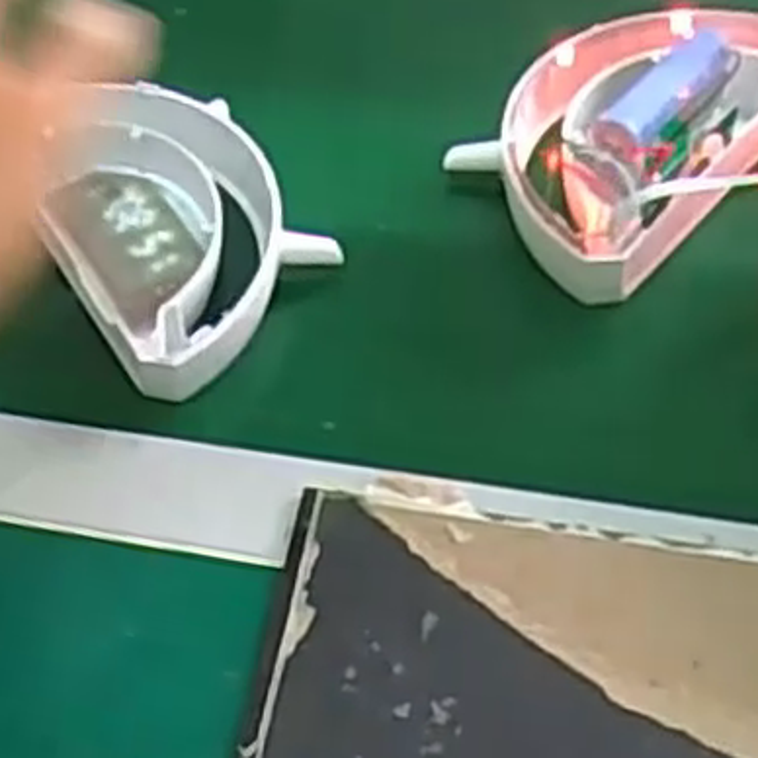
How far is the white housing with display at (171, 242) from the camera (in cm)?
49.7
